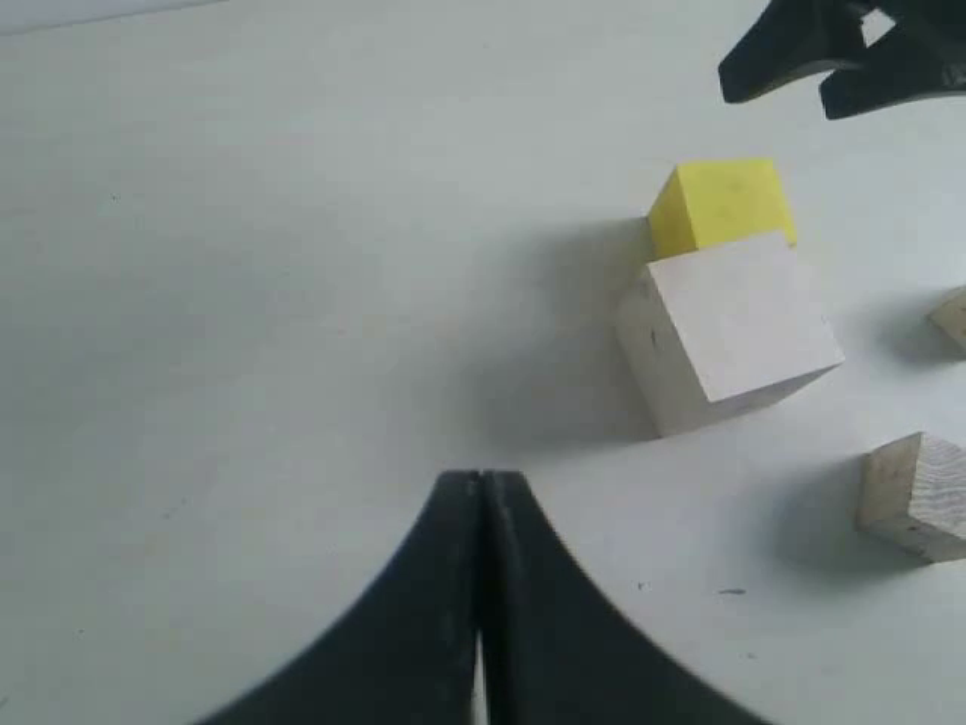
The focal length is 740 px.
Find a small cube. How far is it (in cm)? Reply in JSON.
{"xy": [722, 328], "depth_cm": 38.6}
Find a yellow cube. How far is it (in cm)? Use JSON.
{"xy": [713, 203], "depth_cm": 43.6}
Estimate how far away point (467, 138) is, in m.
0.515
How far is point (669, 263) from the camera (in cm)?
39.9
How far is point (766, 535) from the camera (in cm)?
42.6
